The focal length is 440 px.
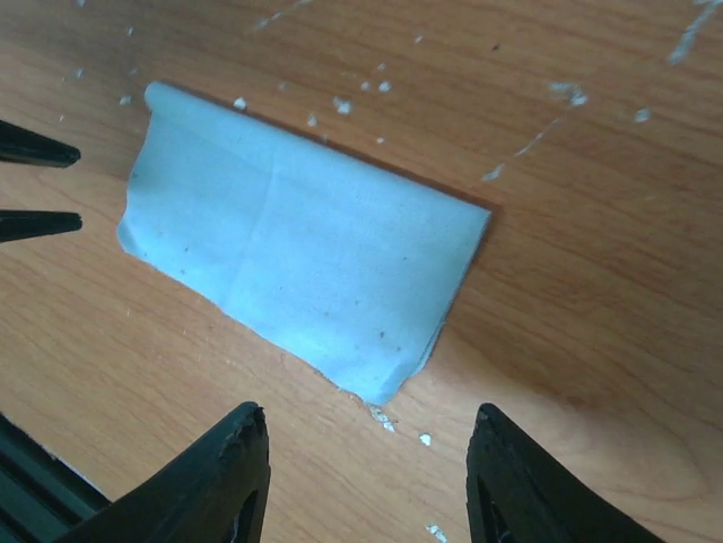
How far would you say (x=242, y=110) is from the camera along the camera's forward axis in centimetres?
16.1

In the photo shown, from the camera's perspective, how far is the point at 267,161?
156 mm

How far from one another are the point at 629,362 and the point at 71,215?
17.7cm

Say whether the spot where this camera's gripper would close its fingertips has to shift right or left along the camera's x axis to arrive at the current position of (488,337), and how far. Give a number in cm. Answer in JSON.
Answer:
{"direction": "right", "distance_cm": 3.8}

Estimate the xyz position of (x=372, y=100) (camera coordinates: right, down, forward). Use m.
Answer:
(0.004, -0.055, 0.143)

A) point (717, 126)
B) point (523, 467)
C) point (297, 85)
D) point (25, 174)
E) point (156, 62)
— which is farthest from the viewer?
point (25, 174)

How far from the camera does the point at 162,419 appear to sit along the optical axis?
0.186 m

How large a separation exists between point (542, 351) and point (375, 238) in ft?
0.201

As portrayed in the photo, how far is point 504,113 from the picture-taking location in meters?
0.129

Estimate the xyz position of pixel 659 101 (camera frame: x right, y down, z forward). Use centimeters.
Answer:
(7.8, -4.4, 11.5)

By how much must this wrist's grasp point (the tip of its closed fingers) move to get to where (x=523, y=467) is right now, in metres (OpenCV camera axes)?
(0.023, -0.003, -0.030)

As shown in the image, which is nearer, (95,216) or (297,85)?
(297,85)

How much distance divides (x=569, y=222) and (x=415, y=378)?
0.067 m

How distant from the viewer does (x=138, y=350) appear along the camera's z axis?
18.8 centimetres

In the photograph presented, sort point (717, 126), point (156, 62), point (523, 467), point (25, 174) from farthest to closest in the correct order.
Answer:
point (25, 174), point (156, 62), point (717, 126), point (523, 467)

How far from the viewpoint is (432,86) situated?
13.5cm

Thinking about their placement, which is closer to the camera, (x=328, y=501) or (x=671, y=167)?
(x=671, y=167)

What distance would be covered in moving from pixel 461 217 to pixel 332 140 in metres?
0.051

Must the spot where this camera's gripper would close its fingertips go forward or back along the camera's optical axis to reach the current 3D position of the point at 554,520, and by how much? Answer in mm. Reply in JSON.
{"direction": "back", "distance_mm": 41}

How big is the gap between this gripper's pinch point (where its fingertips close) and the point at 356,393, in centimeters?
5.7

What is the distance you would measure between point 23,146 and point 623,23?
17.2 centimetres

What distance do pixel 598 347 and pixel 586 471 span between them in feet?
0.121

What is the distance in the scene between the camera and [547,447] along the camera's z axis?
0.432 ft

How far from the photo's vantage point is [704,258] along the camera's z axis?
0.373 feet

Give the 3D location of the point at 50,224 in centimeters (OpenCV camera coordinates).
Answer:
(-9.6, -1.4, 13.6)

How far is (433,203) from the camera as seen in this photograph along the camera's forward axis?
5.28 inches

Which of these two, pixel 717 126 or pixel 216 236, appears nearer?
pixel 717 126
